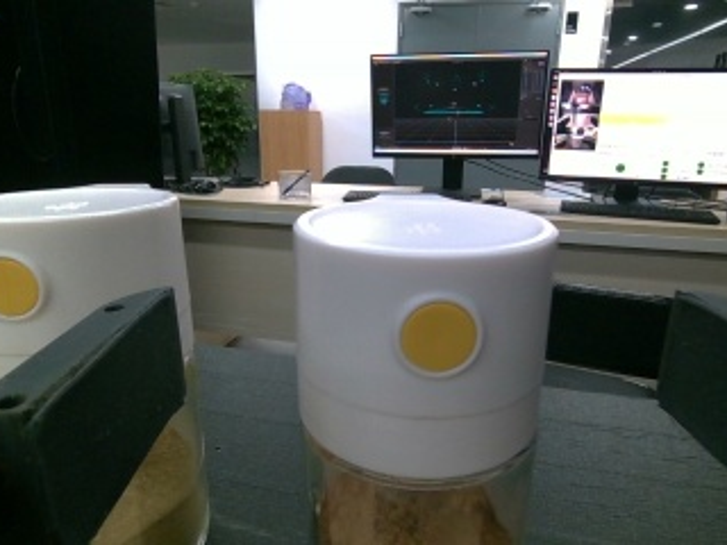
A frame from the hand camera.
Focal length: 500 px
The spot at pixel (473, 480) is how far from the camera? -> 0.10 meters
Does the spot at pixel (712, 221) or the spot at pixel (373, 144) sit farther from the camera? -> the spot at pixel (373, 144)
The spot at pixel (355, 85) nearer to the lens than the spot at pixel (598, 414)? -> no
Order the spot at pixel (691, 250) and the spot at pixel (303, 148) by distance to the camera: which is closest? -> the spot at pixel (691, 250)
Quick check: how far is the spot at pixel (691, 250) from the spot at pixel (473, 480)? -> 1.50 meters
